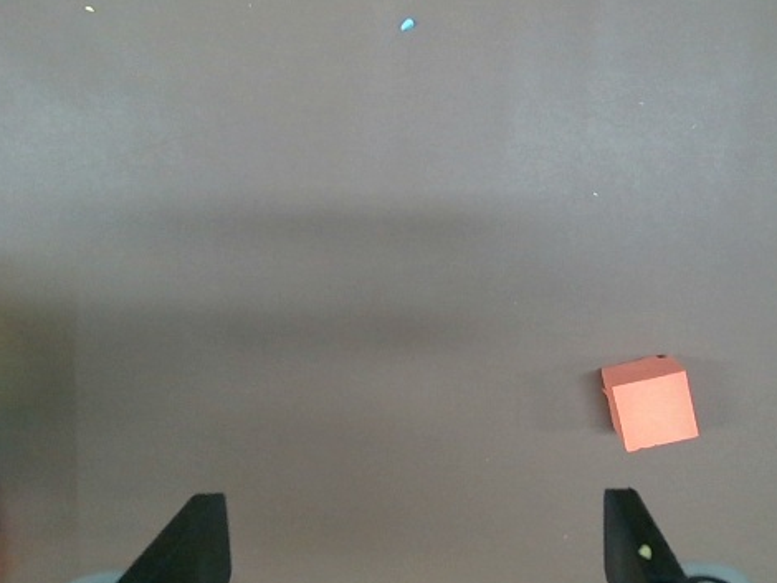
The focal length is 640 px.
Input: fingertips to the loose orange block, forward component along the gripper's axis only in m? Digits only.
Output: 0.35
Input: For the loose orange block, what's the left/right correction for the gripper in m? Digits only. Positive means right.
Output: 0.17
